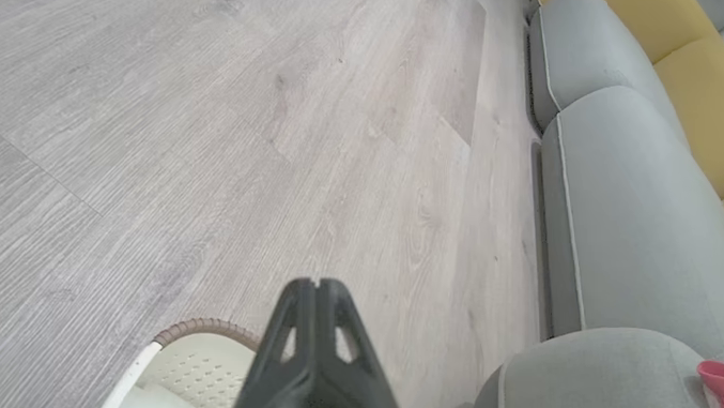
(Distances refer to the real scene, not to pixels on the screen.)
**Question:** How far from the spot at pixel <690, 86> is the spot at pixel <2, 50>?
**Answer:** about 8.8 ft

**Question:** How far does the spot at pixel <493, 237> lie from the point of view of this shot?
**Answer:** about 4.1 ft

**Question:** How far is it from the spot at pixel <540, 183> over to the spot at pixel <493, 237>?
**Answer:** about 1.8 ft

